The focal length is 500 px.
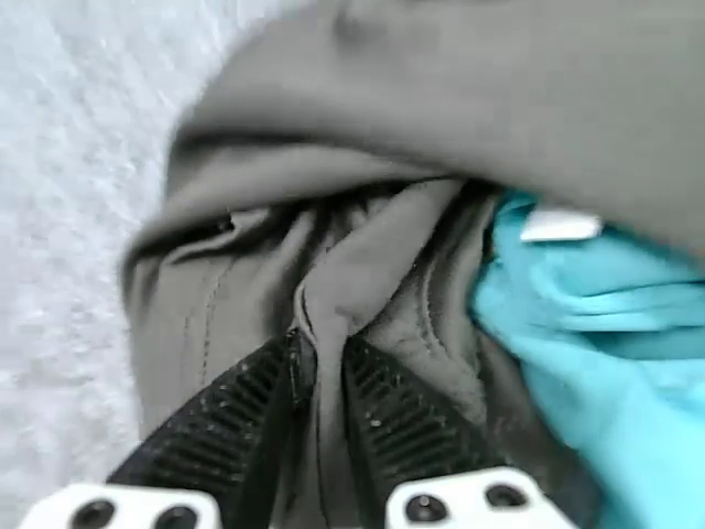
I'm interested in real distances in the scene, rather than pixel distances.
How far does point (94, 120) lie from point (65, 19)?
0.03 m

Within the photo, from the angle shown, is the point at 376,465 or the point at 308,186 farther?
the point at 308,186

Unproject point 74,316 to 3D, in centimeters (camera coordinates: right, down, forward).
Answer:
(-7.4, 1.6, 14.0)

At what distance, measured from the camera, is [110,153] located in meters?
0.14

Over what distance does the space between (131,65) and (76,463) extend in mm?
112

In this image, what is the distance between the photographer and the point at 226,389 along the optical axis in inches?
4.09

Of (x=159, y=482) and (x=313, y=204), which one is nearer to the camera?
(x=159, y=482)

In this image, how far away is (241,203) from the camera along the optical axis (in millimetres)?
130

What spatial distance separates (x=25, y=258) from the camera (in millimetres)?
141

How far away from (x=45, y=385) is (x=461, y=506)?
0.12 meters

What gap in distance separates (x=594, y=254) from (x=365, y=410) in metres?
0.07

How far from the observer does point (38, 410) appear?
0.452ft

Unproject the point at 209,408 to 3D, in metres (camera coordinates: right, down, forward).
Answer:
(-0.025, 0.029, 0.098)

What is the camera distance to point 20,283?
0.14 m

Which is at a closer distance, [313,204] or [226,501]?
[226,501]

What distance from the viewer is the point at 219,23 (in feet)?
0.48

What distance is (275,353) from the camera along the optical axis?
0.389 feet

